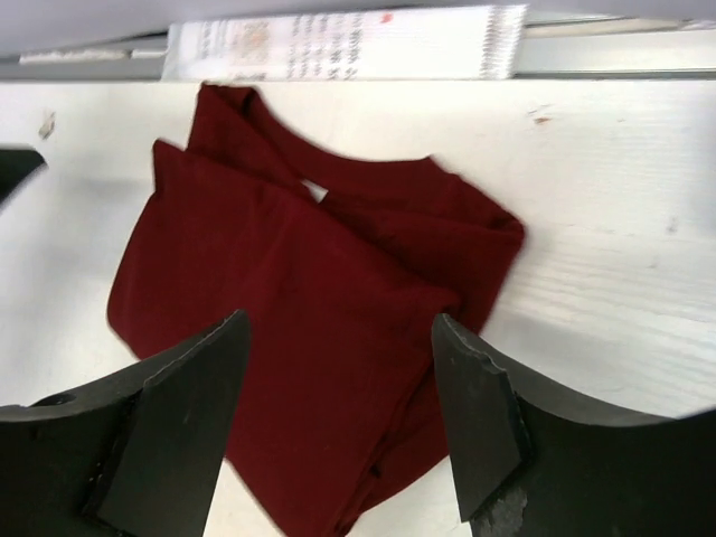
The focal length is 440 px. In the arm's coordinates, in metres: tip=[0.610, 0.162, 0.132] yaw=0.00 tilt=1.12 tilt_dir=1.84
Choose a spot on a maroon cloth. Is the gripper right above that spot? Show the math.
Maroon cloth: at (341, 280)
Going straight down, the gripper lands at: (443, 330)
Gap right in the image ≈ -0.053 m
Gap up in the image ≈ 0.029 m
Image right, in the arm's axes = (cos(yaw), sin(yaw)) = (cos(0.00), sin(0.00)) = (1.000, 0.000)
Image up, in the arm's axes = (-sin(yaw), cos(yaw)) = (0.000, 1.000)
Move = gap right * image right + gap up * image up = -0.053 * (1.000, 0.000) + 0.029 * (0.000, 1.000) = (-0.053, 0.029) m
Goal = tip + move = (0.610, 0.162) + (-0.053, 0.029) = (0.557, 0.191) m
Length of the move = sqrt((-0.053)^2 + 0.029^2) = 0.060 m
Lined up (within 0.02 m)? 0.060 >= 0.02, so no
